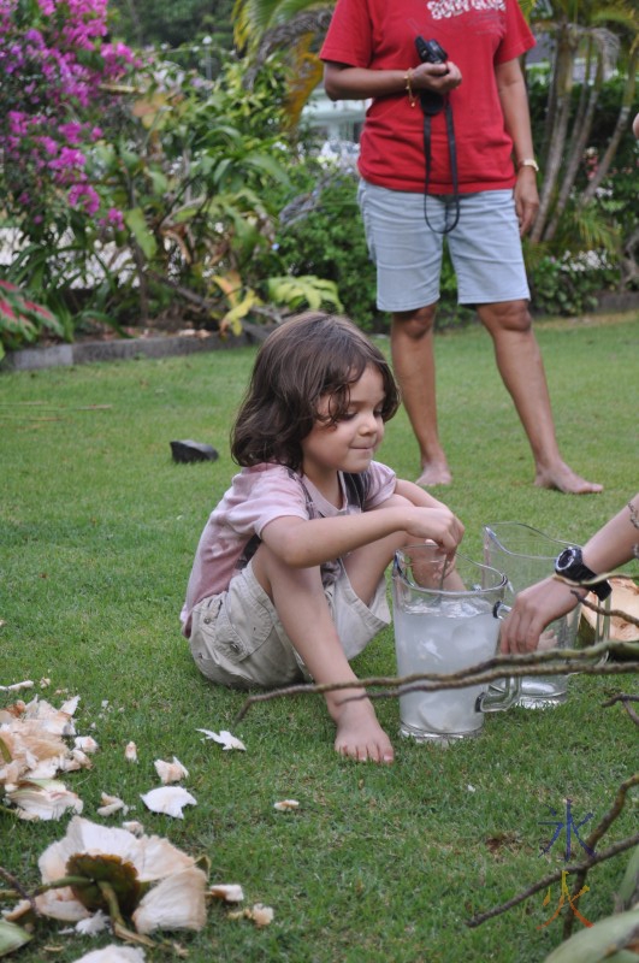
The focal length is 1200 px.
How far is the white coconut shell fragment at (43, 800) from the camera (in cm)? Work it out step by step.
Opposite edges: (9, 805), (80, 799)
Physical size ≈ 12.4 cm
Apparent size = sqrt((80 - 9)^2 + (805 - 799)^2) = 71 px
Depth = focal length * physical size / apparent size = 1200 * 12.4 / 71 = 209.6 cm
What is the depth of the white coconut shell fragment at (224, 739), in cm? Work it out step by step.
Opposite edges: (197, 730), (246, 750)
Physical size ≈ 10.5 cm
Apparent size = sqrt((246 - 197)^2 + (750 - 730)^2) = 53 px
Depth = focal length * physical size / apparent size = 1200 * 10.5 / 53 = 237.7 cm
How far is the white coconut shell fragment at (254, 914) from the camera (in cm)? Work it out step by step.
Opposite edges: (230, 911), (270, 924)
Physical size ≈ 6.3 cm
Apparent size = sqrt((270 - 230)^2 + (924 - 911)^2) = 42 px
Depth = focal length * physical size / apparent size = 1200 * 6.3 / 42 = 180.0 cm
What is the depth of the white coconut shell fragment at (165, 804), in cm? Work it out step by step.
Opposite edges: (146, 793), (195, 805)
Physical size ≈ 8.9 cm
Apparent size = sqrt((195 - 146)^2 + (805 - 793)^2) = 50 px
Depth = focal length * physical size / apparent size = 1200 * 8.9 / 50 = 213.6 cm
